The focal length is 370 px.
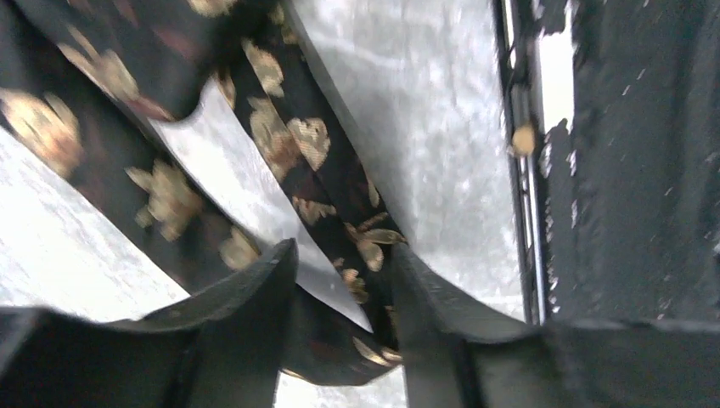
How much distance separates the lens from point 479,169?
136 millimetres

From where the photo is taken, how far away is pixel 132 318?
0.639 feet

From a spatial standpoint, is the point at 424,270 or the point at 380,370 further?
the point at 380,370

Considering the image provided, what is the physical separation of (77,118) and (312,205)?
0.093 metres

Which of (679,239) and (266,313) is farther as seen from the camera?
(679,239)

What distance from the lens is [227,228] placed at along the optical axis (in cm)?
16.1

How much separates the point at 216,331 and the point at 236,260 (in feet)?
0.330

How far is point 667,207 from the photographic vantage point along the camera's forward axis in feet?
0.431

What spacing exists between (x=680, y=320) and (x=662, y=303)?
0.013 m

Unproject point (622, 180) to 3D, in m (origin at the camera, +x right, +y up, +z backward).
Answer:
(0.094, 0.009, -0.130)

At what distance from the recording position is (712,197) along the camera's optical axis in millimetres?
127

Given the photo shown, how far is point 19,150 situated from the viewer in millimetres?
158

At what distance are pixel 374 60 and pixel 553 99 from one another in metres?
0.061

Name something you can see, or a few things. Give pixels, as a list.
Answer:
- tie [279, 136]

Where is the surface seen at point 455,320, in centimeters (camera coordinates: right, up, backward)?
(1.9, -2.3, -7.2)

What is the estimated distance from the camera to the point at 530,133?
128 millimetres

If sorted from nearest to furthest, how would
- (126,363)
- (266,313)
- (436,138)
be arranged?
1. (126,363)
2. (266,313)
3. (436,138)

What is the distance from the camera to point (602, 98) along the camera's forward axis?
0.119 metres
